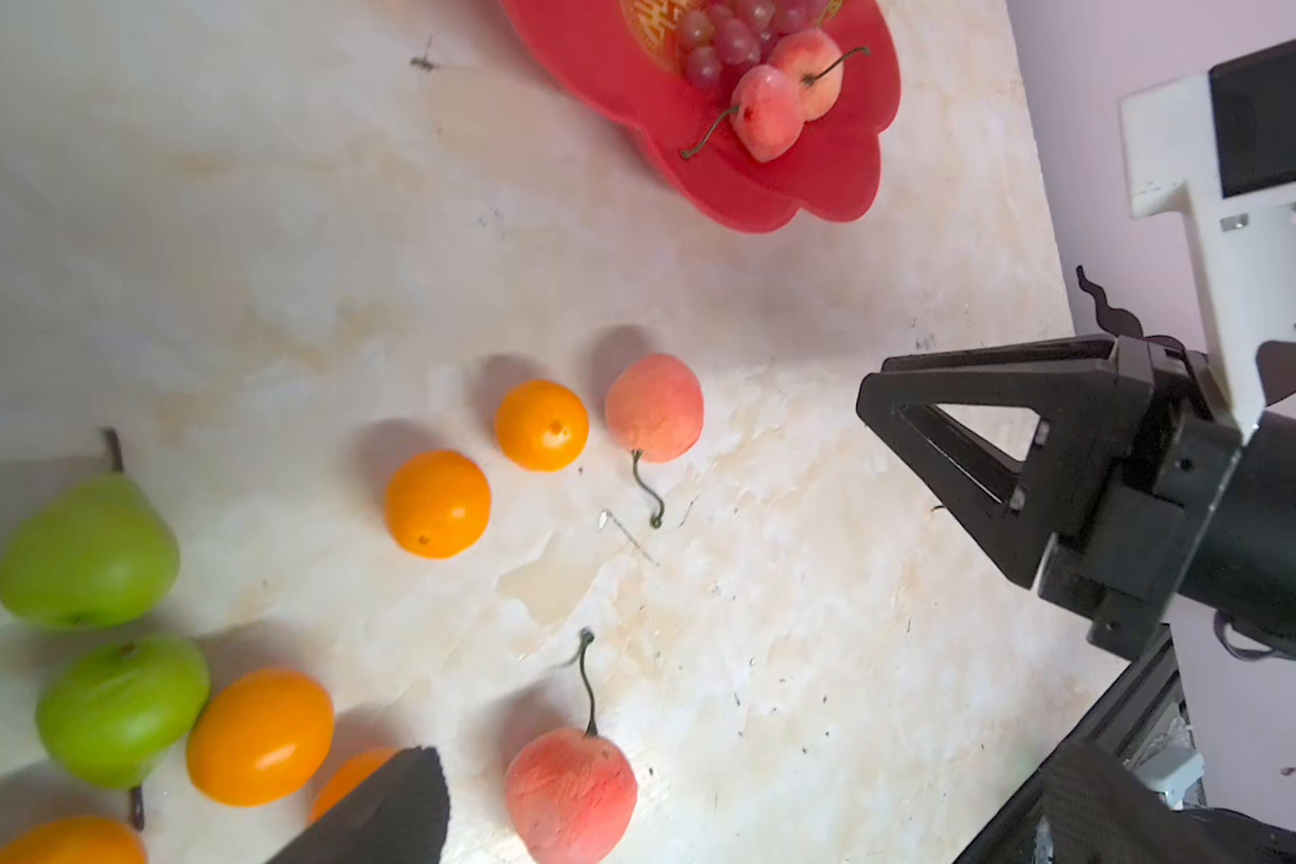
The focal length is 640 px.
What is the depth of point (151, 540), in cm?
15.9
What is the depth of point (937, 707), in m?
0.39
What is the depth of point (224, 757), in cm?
16.0
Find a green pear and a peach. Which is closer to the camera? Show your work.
Green pear: at (86, 570), depth ≈ 14.8 cm
Peach: at (652, 403), depth ≈ 24.7 cm
Comparison: 14.8 < 24.7
Closer: green pear
